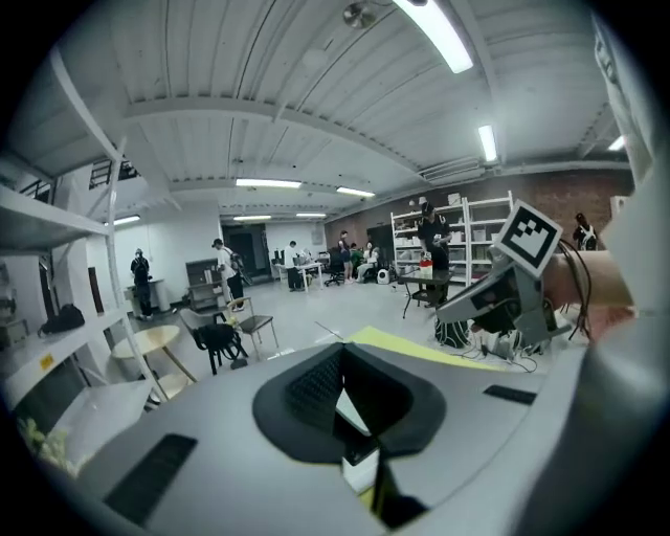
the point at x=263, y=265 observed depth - 5.52 m
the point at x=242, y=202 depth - 4.14 m
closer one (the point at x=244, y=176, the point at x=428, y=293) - The point at x=428, y=293
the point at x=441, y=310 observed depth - 0.20 m
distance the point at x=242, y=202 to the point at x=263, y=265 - 2.33 m
